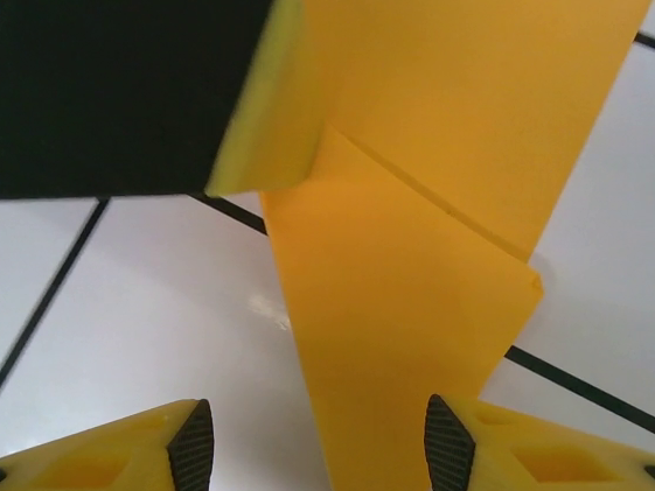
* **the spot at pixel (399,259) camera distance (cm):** 12.8
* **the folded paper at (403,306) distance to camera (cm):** 12.6
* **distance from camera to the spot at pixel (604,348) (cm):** 12.4
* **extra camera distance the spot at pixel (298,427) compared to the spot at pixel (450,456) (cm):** 4.5
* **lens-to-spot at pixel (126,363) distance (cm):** 12.8
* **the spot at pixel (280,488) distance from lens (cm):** 12.1
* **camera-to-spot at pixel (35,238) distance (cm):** 13.5
